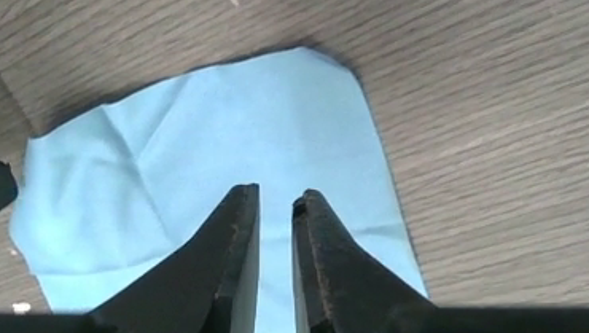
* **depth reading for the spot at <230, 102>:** 18.7cm
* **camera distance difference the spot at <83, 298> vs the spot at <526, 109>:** 7.3cm
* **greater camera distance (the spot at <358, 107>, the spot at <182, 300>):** the spot at <358, 107>
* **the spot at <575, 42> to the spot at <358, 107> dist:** 5.4cm
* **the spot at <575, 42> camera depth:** 15.6cm
